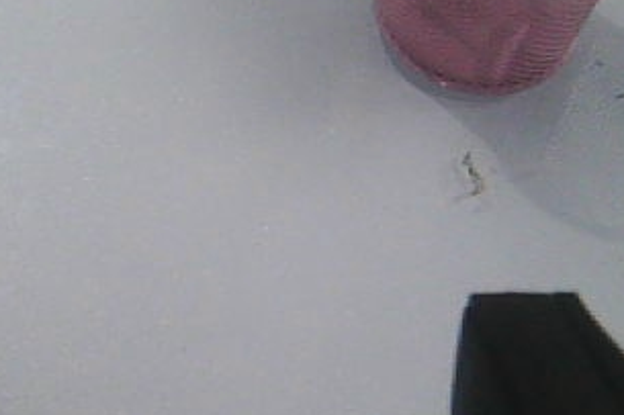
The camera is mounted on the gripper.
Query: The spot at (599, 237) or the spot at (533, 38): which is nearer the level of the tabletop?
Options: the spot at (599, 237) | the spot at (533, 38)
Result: the spot at (599, 237)
